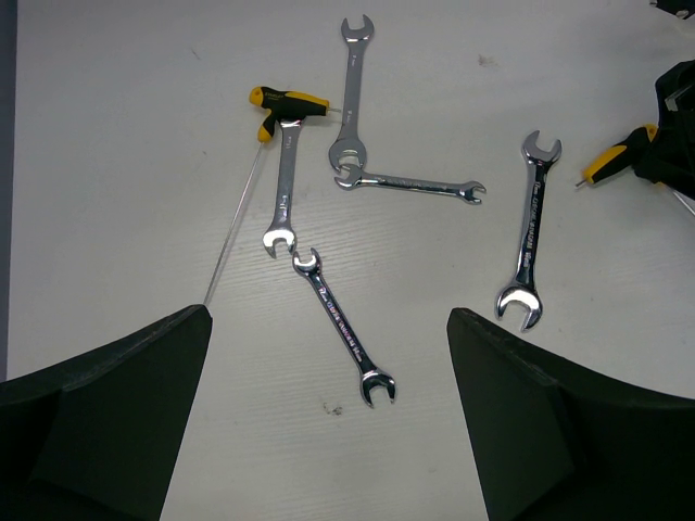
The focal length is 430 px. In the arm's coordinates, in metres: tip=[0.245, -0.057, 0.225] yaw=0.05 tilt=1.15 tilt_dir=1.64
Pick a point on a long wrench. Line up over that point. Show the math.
Long wrench: at (349, 145)
Going straight down, the gripper lands at: (347, 355)
Error right in the picture ≈ 0.001 m
Error up in the picture ≈ 0.191 m
Picture right, in the arm's axes = (cos(yaw), sin(yaw)) = (cos(0.05), sin(0.05)) = (0.999, 0.050)
Picture up, in the arm's axes = (-sin(yaw), cos(yaw)) = (-0.050, 0.999)
Move = error right × picture right + error up × picture up = 0.001 × (0.999, 0.050) + 0.191 × (-0.050, 0.999) = (-0.009, 0.191) m
New position = tip + move = (0.245, -0.057) + (-0.009, 0.191) = (0.236, 0.134) m
Length of the move = √((-0.009)² + 0.191²) = 0.191 m
Lined up before moving (within 0.02 m)? 0.191 ≥ 0.02, so no
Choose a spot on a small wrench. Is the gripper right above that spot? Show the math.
Small wrench: at (373, 377)
Going straight down, the gripper lands at: (347, 355)
Error right in the picture ≈ 0.021 m
Error up in the picture ≈ -0.018 m
Picture right, in the arm's axes = (cos(yaw), sin(yaw)) = (cos(0.05), sin(0.05)) = (0.999, 0.050)
Picture up, in the arm's axes = (-sin(yaw), cos(yaw)) = (-0.050, 0.999)
Move = error right × picture right + error up × picture up = 0.021 × (0.999, 0.050) + (-0.018) × (-0.050, 0.999) = (0.022, -0.017) m
New position = tip + move = (0.245, -0.057) + (0.022, -0.017) = (0.267, -0.074) m
Length of the move = √(0.022² + (-0.017)²) = 0.028 m
Lined up (within 0.02 m)? 0.028 ≥ 0.02, so no
